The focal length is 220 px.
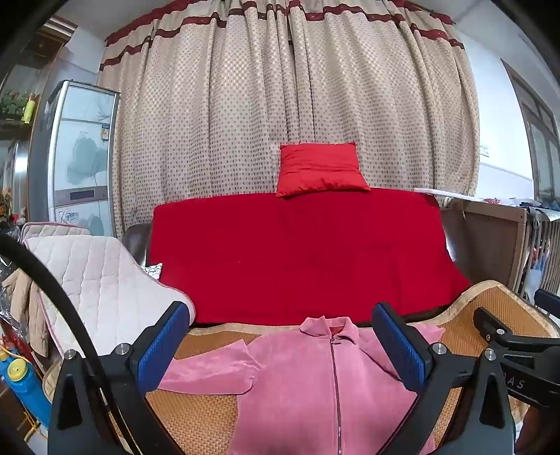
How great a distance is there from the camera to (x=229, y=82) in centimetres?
97.2

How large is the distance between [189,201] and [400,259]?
98.1 cm

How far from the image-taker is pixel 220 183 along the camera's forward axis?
1117 mm

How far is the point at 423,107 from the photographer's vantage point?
90.3 centimetres

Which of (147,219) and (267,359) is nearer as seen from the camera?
(267,359)

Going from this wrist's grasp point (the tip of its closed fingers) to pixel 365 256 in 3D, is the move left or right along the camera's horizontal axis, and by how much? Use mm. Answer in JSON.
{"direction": "right", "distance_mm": 333}

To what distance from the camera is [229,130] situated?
1.048m

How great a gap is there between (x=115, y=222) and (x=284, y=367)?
135.6 cm

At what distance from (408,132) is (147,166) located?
1591mm

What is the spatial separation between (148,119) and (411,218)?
156.9 centimetres

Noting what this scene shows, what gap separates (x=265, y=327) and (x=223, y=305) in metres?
0.177

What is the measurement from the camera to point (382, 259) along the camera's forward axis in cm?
75.6

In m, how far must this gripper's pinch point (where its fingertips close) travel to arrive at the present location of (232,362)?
0.466

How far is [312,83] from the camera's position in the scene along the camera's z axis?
3.268ft

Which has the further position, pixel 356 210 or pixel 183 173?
pixel 183 173

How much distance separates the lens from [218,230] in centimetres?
88.8

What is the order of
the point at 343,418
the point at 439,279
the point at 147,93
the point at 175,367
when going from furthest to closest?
the point at 147,93 > the point at 439,279 > the point at 175,367 > the point at 343,418

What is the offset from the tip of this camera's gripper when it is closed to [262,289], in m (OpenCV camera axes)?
(-0.059, 0.148, 0.641)

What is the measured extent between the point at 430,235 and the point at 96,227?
1801mm

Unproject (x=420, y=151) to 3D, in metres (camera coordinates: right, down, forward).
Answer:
(0.817, -0.511, 0.965)

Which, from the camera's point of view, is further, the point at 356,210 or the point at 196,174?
the point at 196,174

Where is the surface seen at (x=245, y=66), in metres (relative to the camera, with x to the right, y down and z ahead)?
(-0.194, -1.015, 0.945)

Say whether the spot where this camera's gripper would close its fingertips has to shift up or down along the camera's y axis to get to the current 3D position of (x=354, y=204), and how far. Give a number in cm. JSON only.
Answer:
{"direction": "up", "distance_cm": 17.8}

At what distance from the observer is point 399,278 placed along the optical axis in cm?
71.1

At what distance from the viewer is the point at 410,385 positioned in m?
0.063

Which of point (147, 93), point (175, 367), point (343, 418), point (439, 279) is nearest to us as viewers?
point (343, 418)

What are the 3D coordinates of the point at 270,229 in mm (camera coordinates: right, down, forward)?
(-32, -41, 868)
